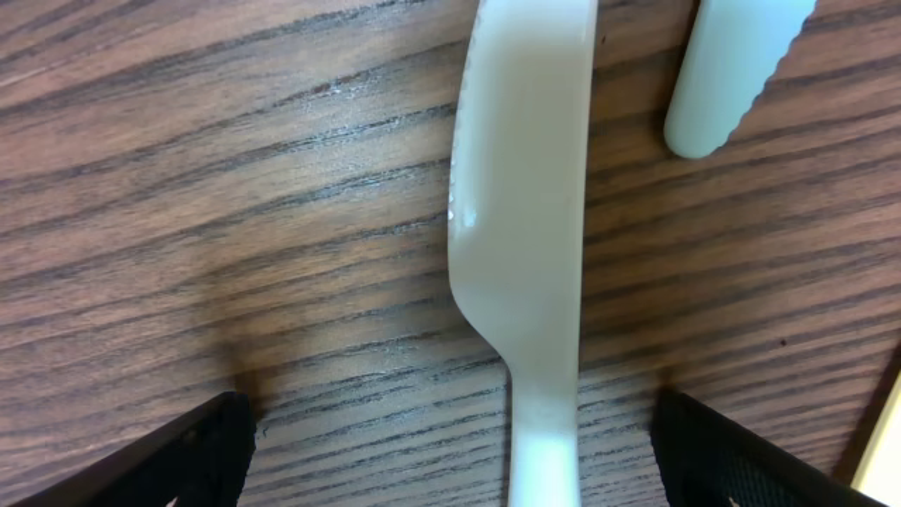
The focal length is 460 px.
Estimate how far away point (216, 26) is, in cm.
7.1
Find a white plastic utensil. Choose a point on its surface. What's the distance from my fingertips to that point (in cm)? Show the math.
Where the fingertips would meet: at (445, 419), depth ≈ 9.5 cm
White plastic utensil: at (521, 135), depth ≈ 7.4 cm
Forward = object depth − fingertip depth = 7.4 − 9.5 = -2.1 cm
Right of the fingertips ≈ 1.2 cm
Down from the fingertips ≈ -5.4 cm
Total distance = √(forward² + right² + down²) = √((-2.1)² + 1.2² + (-5.4)²) = 5.9 cm
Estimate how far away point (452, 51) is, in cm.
7.1
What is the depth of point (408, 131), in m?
0.076
